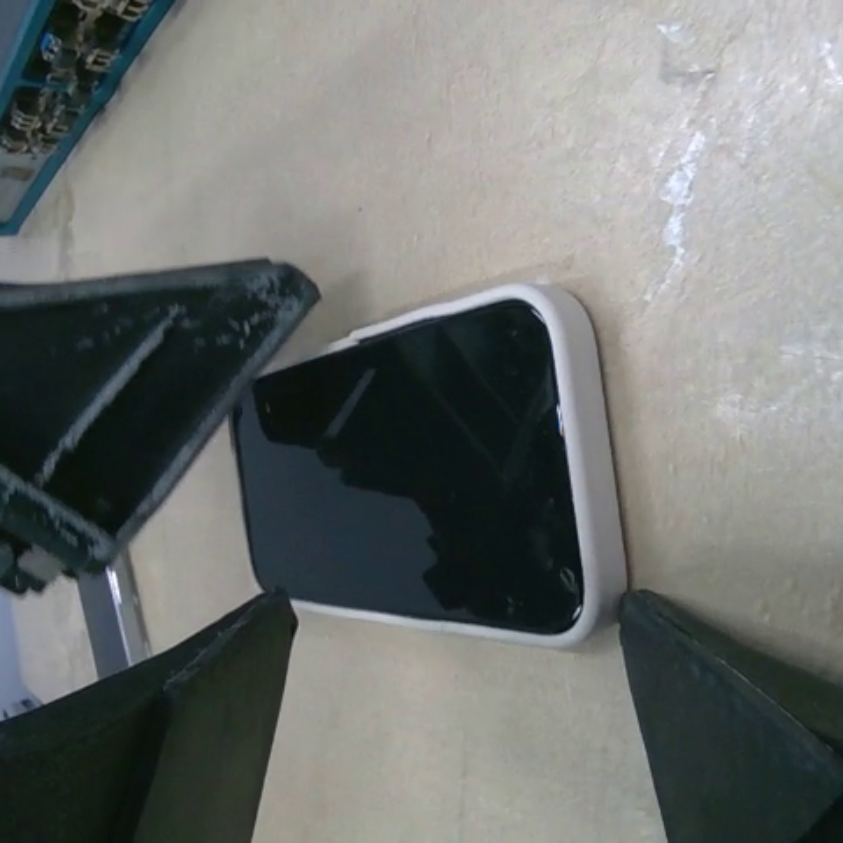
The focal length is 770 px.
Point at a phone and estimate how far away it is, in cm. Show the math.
Position in the image: (420, 443)
Edges: (404, 316), (446, 631)
Span in pixels = √((446 − 404)² + (631 − 316)²) = 318 px
Actual span ≈ 7.5 cm
Distance from the camera = focal length × actual span ÷ span in pixels = 770 × 7.5 ÷ 318 = 18.2 cm
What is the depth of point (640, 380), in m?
0.148
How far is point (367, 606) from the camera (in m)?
0.205
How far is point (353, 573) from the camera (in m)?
0.209
